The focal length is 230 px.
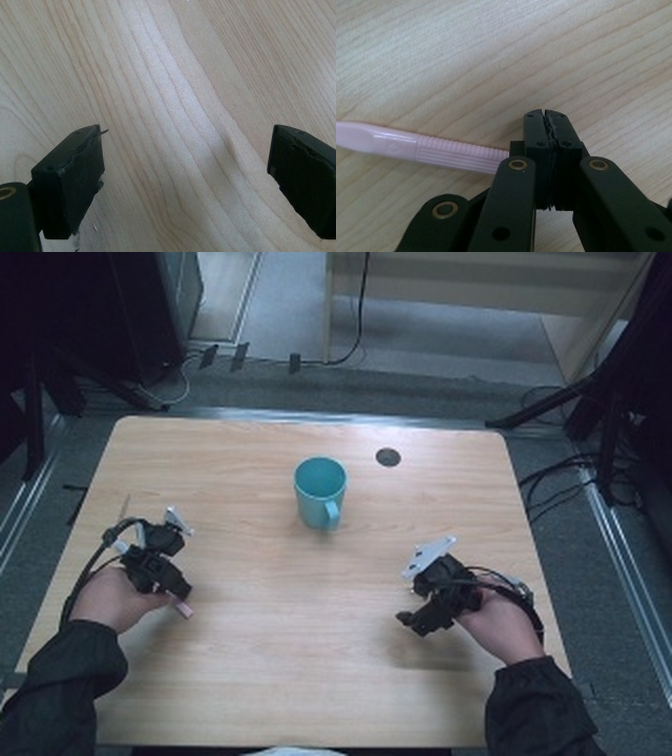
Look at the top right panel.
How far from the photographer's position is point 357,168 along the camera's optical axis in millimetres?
106

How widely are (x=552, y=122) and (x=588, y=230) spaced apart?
0.130ft

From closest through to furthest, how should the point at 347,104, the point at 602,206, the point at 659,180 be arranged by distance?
the point at 602,206 → the point at 347,104 → the point at 659,180

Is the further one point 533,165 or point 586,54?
point 586,54

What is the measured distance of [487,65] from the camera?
10.3 centimetres

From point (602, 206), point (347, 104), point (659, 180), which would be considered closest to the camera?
point (602, 206)

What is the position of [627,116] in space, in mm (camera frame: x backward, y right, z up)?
(-114, 65, 5)

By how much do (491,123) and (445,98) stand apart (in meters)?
0.023

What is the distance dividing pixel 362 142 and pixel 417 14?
0.060 metres

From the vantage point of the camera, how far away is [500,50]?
0.337ft

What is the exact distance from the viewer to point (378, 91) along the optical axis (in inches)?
3.98

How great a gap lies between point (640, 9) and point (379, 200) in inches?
6.02

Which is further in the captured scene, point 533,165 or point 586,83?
point 586,83

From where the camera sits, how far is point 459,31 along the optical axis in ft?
0.327

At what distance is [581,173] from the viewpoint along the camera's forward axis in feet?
0.232

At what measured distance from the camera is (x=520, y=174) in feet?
0.223

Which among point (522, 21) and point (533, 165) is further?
point (522, 21)

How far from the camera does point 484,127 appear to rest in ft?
0.355

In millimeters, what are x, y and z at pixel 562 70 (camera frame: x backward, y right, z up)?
(-107, 28, 26)

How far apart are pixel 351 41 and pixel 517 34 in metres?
0.069

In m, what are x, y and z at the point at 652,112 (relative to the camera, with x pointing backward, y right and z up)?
(-0.115, 0.079, 0.008)

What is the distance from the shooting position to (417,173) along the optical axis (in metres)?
0.109

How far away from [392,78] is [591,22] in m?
0.093
